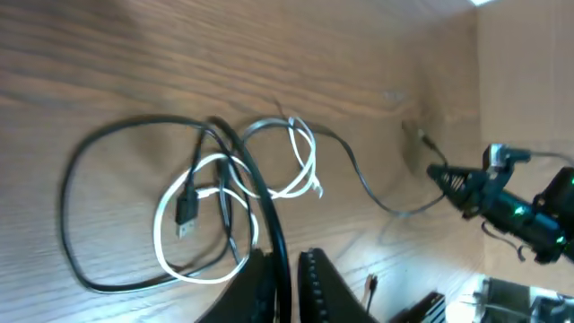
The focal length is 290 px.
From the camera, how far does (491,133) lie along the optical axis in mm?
866

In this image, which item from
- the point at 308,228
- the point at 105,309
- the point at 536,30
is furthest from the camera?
the point at 536,30

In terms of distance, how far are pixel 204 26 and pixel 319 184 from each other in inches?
9.54

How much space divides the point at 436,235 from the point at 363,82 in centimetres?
41.6

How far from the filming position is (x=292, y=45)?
1.240 feet

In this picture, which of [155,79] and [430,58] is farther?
[430,58]

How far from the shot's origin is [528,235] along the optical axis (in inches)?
16.38

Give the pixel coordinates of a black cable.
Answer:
(268, 215)

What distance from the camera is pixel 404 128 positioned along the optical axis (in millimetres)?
572

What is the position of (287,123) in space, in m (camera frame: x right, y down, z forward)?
(-0.002, -0.049, 0.371)

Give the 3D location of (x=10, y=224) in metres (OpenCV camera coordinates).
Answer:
(-0.194, 0.044, 0.201)

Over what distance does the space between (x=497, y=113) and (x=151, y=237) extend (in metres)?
0.969

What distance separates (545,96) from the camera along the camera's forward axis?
0.774 meters

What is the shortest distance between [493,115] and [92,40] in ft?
3.251

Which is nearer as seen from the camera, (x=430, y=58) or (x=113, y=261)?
(x=113, y=261)

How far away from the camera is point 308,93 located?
398 millimetres

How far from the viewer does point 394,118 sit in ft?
1.801

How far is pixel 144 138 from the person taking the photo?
0.850 ft
